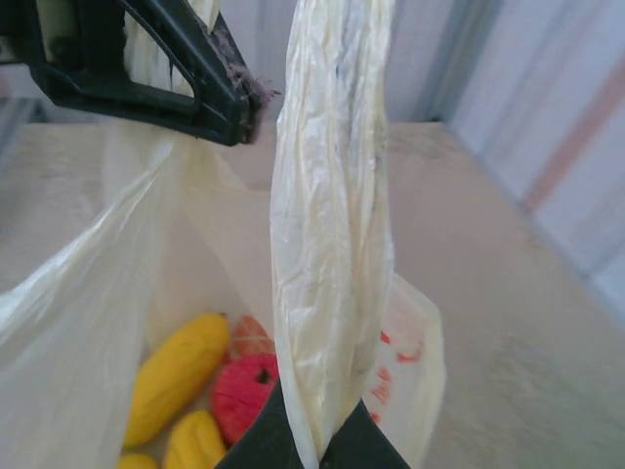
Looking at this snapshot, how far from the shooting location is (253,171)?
0.559 m

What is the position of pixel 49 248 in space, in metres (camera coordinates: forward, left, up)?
(0.413, 0.282, -0.018)

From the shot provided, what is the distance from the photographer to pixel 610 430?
358 mm

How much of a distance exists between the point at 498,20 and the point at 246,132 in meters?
0.722

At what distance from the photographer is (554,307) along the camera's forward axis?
1.501 feet

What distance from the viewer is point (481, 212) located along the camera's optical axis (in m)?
0.570

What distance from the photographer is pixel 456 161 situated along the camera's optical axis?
0.664 meters

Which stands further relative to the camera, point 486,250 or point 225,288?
point 486,250

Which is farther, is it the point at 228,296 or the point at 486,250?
the point at 486,250

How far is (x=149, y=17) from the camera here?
101mm

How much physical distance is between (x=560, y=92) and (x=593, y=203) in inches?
6.61

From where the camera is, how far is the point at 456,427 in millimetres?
339

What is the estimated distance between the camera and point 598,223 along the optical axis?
1.657 feet

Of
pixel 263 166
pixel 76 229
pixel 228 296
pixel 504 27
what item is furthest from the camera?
pixel 504 27

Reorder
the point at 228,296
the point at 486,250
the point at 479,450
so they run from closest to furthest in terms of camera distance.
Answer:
the point at 479,450 → the point at 228,296 → the point at 486,250

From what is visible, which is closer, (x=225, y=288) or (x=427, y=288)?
(x=225, y=288)

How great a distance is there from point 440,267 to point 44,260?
448 millimetres

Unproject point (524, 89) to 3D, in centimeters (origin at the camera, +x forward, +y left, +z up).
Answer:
(60.3, -34.0, 22.5)

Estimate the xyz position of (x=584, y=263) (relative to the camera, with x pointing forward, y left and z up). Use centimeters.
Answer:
(52.5, -37.8, -4.3)

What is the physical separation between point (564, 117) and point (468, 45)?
0.247 m

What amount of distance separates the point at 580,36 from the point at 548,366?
17.18 inches

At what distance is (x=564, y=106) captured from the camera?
54.2cm

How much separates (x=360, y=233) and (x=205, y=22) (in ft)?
0.225
